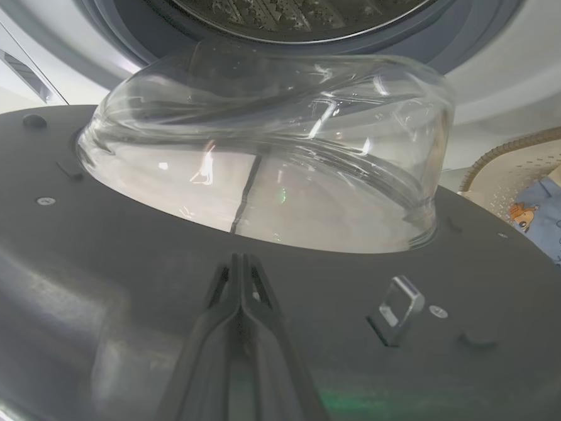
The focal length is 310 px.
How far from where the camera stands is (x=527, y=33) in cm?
25.9

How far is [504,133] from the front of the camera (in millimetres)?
398

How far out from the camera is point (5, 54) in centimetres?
23.4

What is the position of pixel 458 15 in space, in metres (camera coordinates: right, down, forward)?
(0.161, -0.178, 0.318)

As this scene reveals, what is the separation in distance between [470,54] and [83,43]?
31.7cm

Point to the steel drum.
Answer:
(302,2)

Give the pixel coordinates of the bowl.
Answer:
(269, 160)

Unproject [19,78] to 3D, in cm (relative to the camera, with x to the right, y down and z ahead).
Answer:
(-25.5, -13.2, 27.5)

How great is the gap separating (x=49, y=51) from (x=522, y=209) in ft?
1.781

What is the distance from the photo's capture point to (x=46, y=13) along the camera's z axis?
7.60 inches

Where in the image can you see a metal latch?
(395, 306)

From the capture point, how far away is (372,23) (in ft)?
1.290

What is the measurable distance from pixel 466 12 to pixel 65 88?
1.234ft

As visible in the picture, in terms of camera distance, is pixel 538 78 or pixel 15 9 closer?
pixel 15 9

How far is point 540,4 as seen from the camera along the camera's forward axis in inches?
9.17

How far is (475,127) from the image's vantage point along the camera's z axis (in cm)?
40.3

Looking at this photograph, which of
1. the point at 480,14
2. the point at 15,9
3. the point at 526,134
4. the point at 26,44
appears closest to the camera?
the point at 15,9

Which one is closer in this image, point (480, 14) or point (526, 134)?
point (480, 14)

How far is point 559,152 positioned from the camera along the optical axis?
390mm
